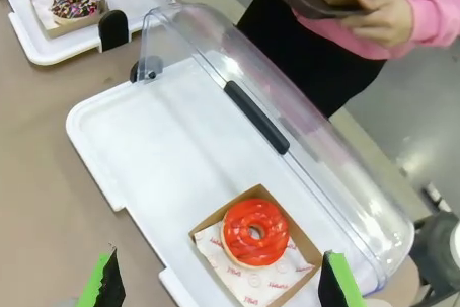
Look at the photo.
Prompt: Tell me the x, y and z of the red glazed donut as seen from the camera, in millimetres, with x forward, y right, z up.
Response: (459, 49, -118)

